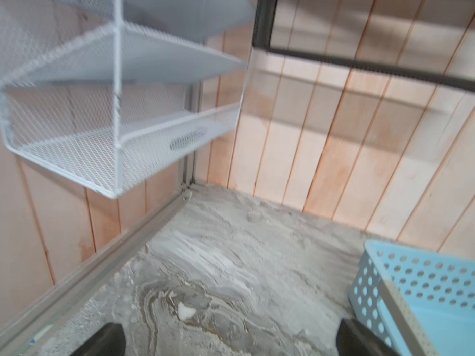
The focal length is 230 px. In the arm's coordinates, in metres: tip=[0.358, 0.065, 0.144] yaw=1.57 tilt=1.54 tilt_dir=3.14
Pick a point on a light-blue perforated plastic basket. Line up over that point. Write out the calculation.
Light-blue perforated plastic basket: pixel (459, 284)
Where the gripper would land: below the picture
Gap right in the picture ~ 0.315 m
Gap up in the picture ~ 0.148 m
Picture right, in the arm's axes = (cos(yaw), sin(yaw)) = (cos(1.57), sin(1.57)) = (0.001, 1.000)
Picture up, in the arm's axes = (-sin(yaw), cos(yaw)) = (-1.000, 0.001)
Move = gap right * picture right + gap up * picture up = 0.315 * (0.001, 1.000) + 0.148 * (-1.000, 0.001) = (-0.148, 0.315) m
Goal = tip + move = (0.358, 0.065) + (-0.148, 0.315) = (0.210, 0.380) m
Distance to move = sqrt((-0.148)**2 + 0.315**2) = 0.348 m
Already lined up (within 0.02 m)? 0.348 >= 0.02, so no
